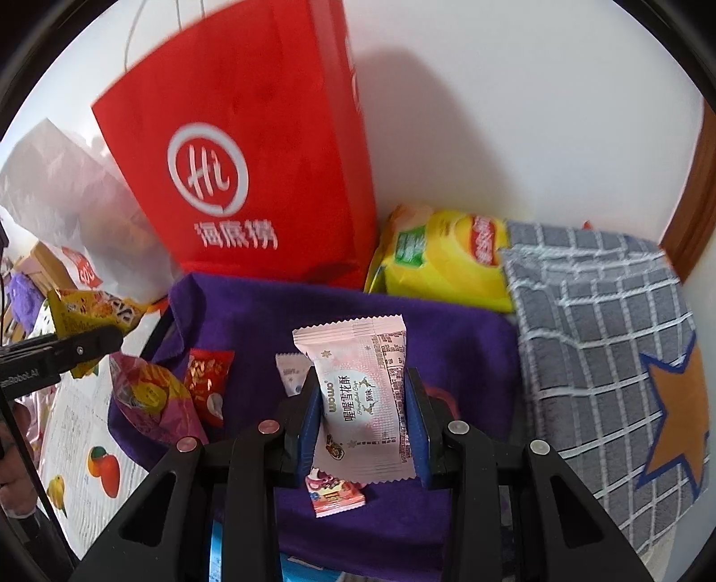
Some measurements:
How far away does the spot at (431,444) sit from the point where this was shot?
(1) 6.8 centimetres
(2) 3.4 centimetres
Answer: 1
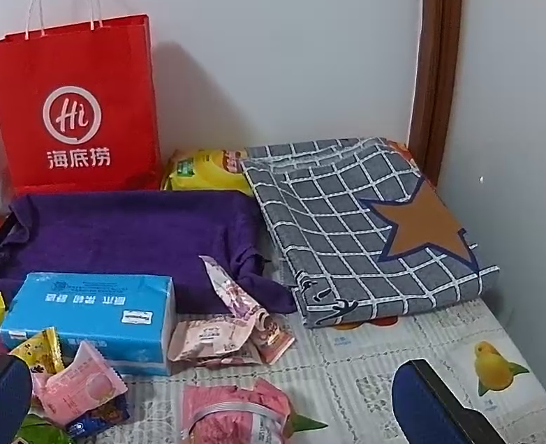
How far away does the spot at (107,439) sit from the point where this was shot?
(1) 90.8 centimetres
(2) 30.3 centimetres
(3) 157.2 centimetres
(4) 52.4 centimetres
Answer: 2
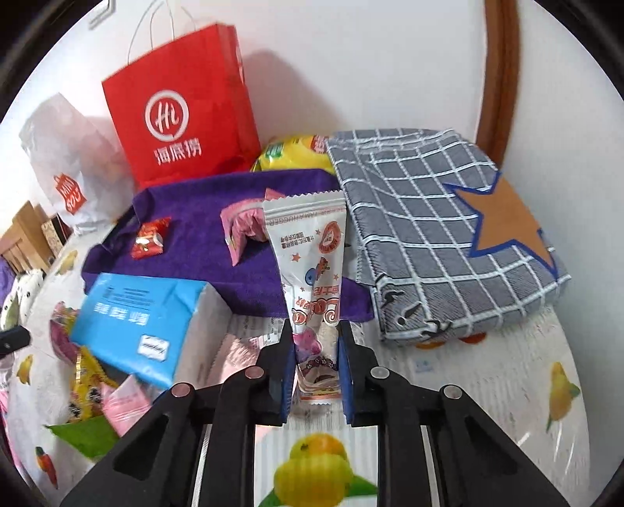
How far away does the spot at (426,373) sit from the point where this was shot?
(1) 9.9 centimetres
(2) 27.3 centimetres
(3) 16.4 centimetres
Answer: 3
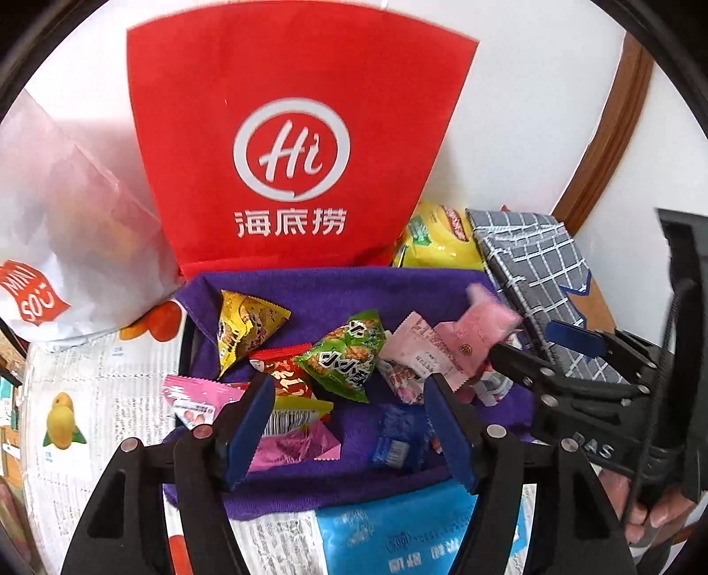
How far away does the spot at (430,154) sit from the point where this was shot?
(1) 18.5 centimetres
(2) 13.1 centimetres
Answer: 1
